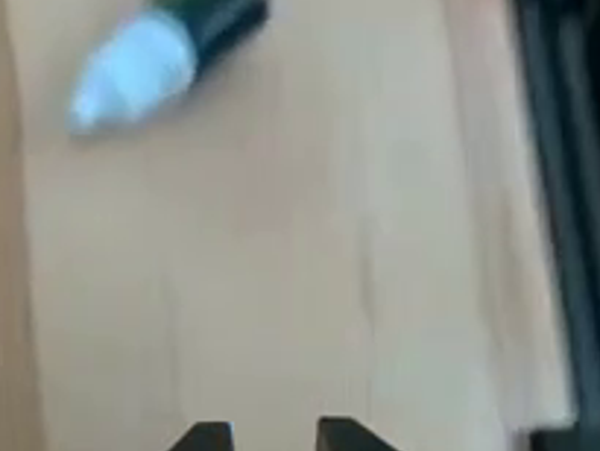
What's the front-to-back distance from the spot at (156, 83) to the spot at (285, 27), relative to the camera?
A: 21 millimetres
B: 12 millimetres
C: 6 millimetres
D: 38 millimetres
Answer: D
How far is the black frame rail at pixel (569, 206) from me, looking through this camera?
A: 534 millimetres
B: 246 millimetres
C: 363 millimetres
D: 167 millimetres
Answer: B
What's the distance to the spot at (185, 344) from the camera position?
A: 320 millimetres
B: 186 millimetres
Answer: B
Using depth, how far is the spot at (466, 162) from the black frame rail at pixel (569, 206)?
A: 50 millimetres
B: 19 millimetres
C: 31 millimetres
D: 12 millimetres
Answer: C
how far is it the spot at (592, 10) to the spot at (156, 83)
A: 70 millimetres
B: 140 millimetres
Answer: B
